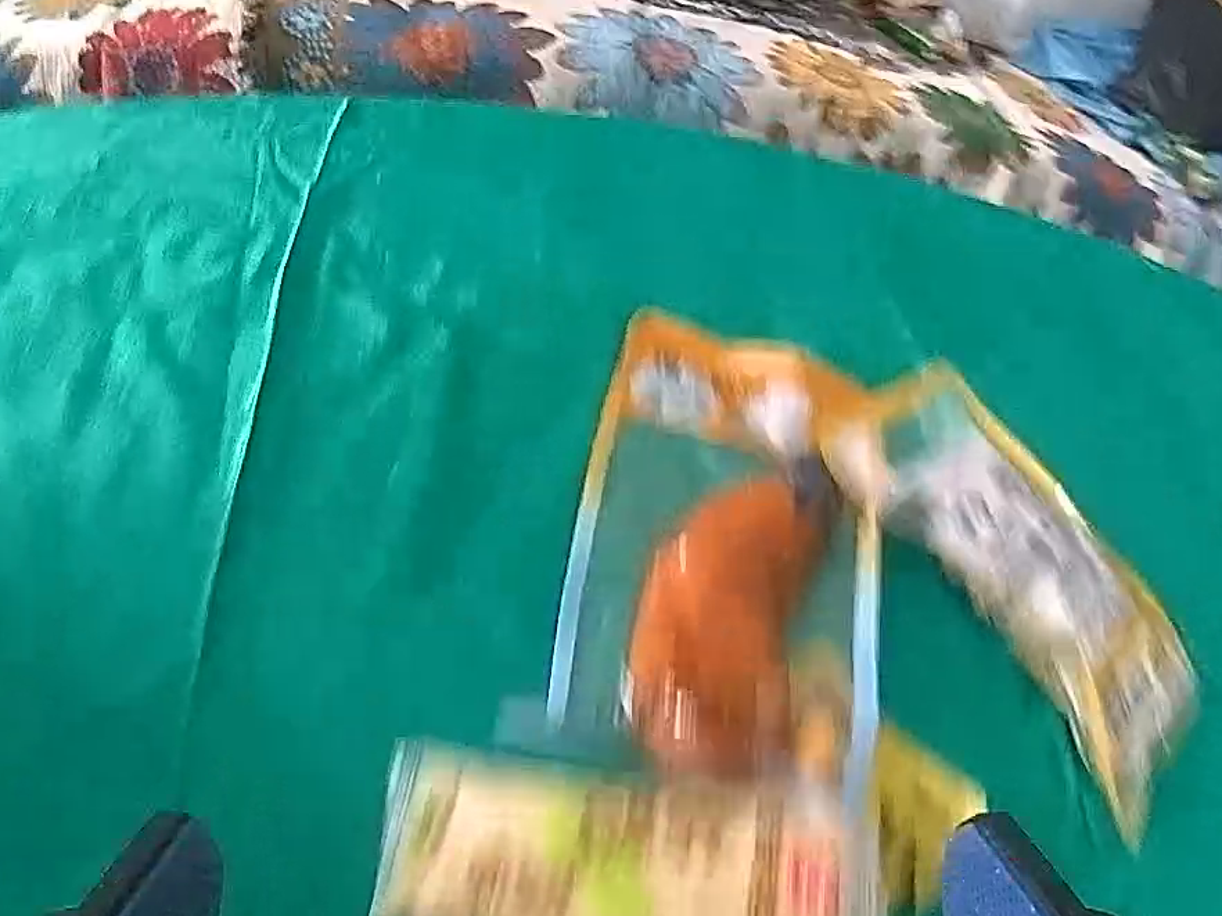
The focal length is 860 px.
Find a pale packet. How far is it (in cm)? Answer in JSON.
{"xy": [622, 868], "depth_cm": 15.4}
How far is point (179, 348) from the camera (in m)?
0.241
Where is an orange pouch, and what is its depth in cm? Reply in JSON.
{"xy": [726, 591], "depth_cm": 20.7}
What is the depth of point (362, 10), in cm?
56.2
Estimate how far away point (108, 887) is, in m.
0.084
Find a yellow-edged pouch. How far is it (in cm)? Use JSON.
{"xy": [1052, 591], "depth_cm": 21.7}
